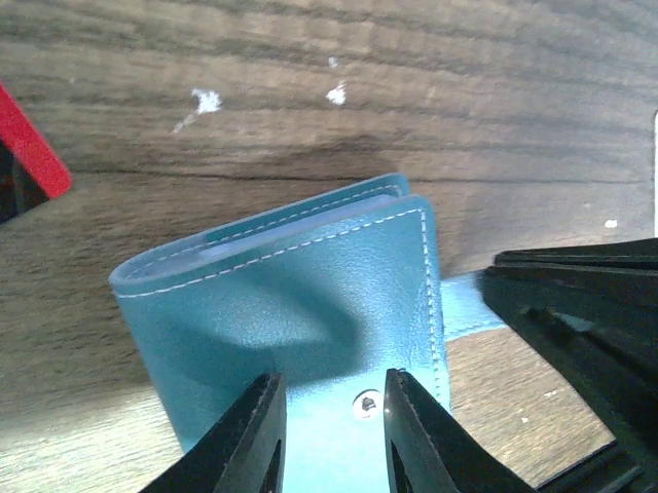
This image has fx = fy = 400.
Operator: distance from camera to the spot at pixel [538, 199] (cm)?
Robot: 16 cm
Operator: What is the depth value of the spot at pixel [55, 174] (cm)?
Robot: 8 cm
Operator: Depth reading at the small metal snap seen at [365, 404] (cm)?
Robot: 11 cm
Operator: How much distance lies between the holder seen at [287, 299] and the spot at pixel [315, 137], point to point (cm)?
Robot: 4 cm
Operator: camera to the spot at pixel [32, 395] distance pls
I need it in cm.
Robot: 9 cm
Operator: distance from camera to the holder seen at [287, 299] (cm)?
Robot: 9 cm
